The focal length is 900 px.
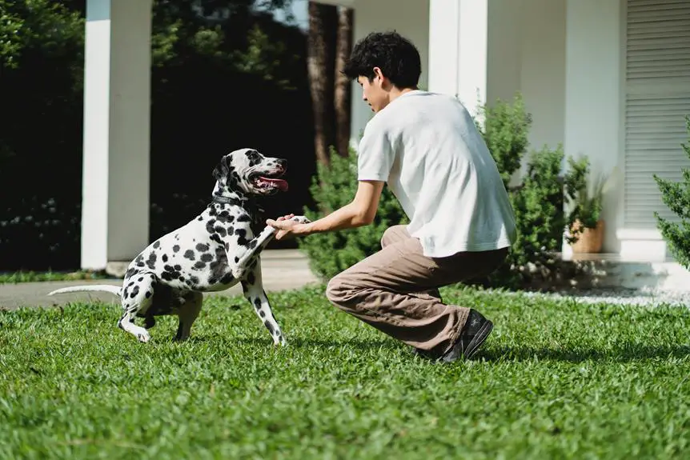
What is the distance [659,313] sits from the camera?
7625mm

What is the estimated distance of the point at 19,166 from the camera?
1368 cm

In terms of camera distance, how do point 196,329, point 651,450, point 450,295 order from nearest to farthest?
point 651,450
point 196,329
point 450,295

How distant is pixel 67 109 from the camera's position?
1417 centimetres

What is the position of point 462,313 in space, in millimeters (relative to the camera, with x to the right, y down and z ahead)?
(671, 477, 5164)

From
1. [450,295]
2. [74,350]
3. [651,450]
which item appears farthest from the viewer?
[450,295]

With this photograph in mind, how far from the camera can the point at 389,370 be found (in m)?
4.88

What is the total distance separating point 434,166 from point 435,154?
66 mm

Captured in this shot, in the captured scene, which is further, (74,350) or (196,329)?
(196,329)

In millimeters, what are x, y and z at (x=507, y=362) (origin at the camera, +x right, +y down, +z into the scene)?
(929, 762, 5172)

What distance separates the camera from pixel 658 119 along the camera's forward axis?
10508 millimetres

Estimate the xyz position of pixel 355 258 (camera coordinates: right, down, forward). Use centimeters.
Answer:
(12, 32, 1000)

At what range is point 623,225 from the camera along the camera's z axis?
10453 millimetres

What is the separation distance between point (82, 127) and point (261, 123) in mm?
4794

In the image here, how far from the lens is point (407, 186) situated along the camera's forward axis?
16.5 ft

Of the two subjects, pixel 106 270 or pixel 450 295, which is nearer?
pixel 450 295

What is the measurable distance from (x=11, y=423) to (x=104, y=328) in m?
3.20

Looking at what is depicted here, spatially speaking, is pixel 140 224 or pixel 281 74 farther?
pixel 281 74

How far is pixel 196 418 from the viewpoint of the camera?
3.75 m

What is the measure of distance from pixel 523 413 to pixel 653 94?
296 inches

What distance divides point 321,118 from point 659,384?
44.2 feet

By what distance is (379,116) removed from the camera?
497 cm

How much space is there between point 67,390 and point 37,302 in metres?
4.75
